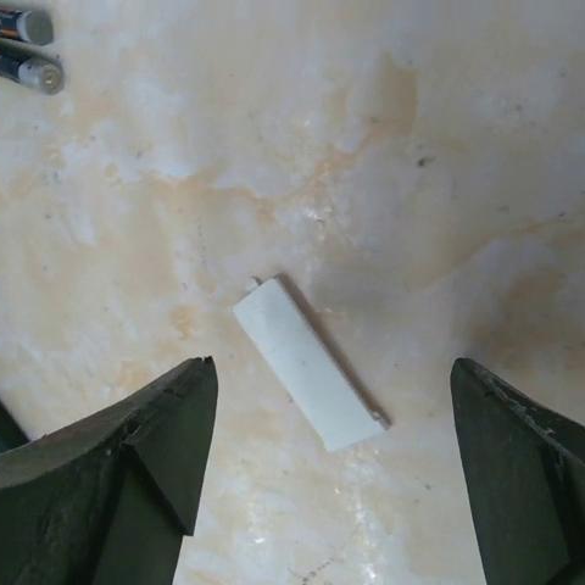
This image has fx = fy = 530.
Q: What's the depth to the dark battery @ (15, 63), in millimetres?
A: about 175 millimeters
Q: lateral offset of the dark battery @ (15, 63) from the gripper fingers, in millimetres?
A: left by 106 millimeters
